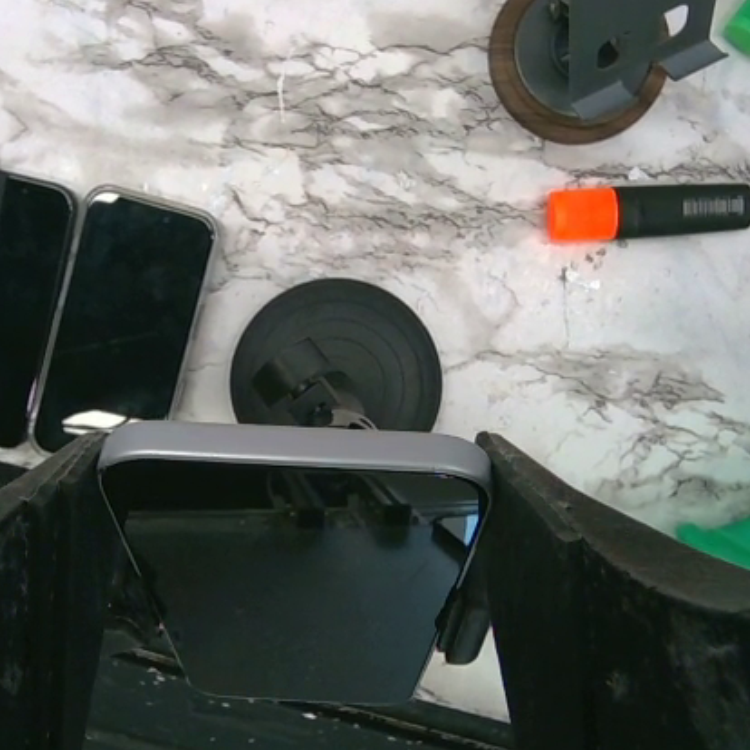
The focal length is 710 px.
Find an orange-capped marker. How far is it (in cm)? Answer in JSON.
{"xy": [611, 211], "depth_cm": 36.2}
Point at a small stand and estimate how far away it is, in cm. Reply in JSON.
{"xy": [582, 51], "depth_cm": 30.1}
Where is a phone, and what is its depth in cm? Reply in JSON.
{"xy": [2, 229], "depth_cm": 37.5}
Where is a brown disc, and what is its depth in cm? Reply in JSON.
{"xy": [558, 127], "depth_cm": 36.8}
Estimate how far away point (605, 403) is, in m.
0.385
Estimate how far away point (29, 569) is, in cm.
9.7
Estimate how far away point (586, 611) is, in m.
0.084
